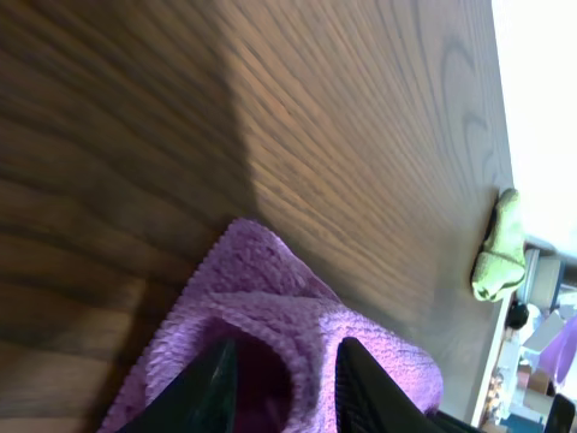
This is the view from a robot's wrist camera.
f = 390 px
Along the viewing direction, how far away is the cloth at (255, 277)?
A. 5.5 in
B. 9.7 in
A
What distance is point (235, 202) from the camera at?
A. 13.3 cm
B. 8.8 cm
A
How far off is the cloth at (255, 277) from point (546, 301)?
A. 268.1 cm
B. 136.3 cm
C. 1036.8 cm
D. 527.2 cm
B
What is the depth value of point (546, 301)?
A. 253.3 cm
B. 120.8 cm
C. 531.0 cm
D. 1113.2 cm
B
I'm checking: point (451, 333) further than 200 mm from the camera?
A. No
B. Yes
B
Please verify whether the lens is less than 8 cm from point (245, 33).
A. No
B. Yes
A
